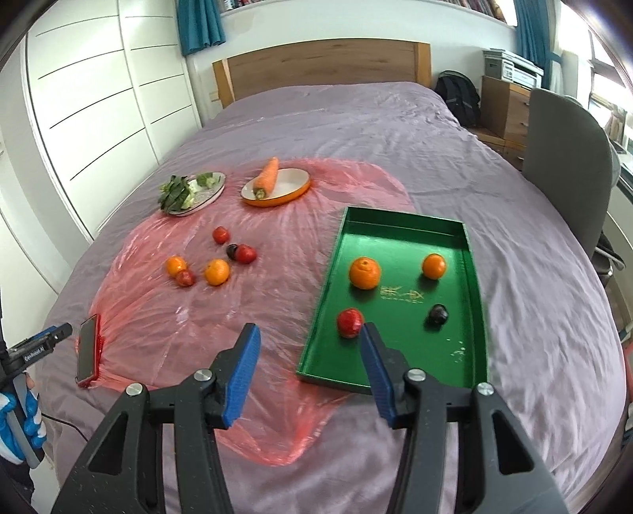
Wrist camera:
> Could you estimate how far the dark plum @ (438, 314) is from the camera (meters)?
0.274 meters
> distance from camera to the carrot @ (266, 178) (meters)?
0.538 meters
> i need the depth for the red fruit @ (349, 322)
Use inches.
10.9 inches
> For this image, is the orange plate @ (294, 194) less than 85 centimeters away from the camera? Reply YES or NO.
YES
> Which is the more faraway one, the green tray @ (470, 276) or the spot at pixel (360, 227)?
the spot at pixel (360, 227)
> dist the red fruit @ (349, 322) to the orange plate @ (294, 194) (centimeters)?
33.9 centimeters
